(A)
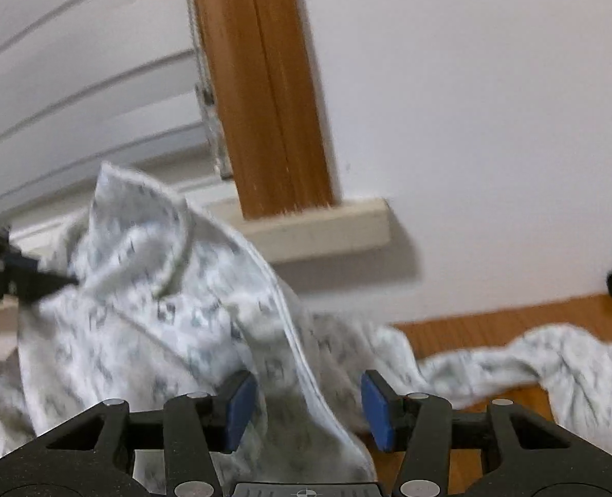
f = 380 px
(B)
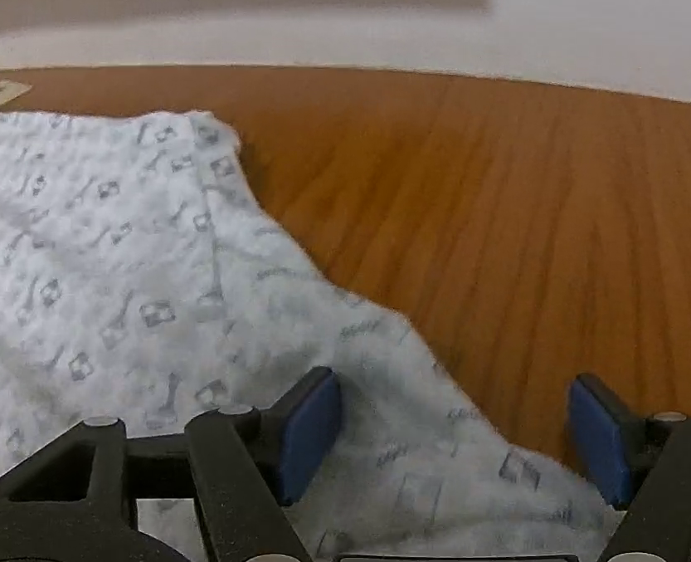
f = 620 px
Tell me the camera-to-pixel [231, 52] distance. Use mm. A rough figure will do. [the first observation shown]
256
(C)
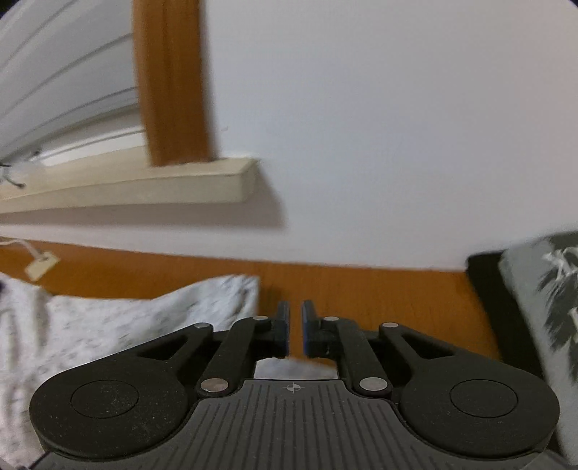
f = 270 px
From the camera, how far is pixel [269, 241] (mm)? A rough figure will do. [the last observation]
278
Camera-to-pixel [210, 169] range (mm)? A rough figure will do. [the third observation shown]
213
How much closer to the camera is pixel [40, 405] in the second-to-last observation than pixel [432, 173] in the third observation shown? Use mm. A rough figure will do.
48
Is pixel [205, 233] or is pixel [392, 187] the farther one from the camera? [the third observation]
pixel [205, 233]
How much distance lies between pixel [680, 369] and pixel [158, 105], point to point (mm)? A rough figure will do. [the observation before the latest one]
322
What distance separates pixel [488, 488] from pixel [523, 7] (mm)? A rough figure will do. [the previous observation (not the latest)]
283
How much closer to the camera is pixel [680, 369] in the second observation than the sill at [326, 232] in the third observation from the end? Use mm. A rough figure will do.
124
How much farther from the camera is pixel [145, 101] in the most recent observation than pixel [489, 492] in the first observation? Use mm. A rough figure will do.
144
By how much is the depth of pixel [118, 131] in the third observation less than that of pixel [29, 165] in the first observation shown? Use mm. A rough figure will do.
76
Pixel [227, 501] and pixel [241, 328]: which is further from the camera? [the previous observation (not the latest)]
pixel [241, 328]
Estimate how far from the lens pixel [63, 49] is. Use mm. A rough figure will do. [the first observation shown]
335
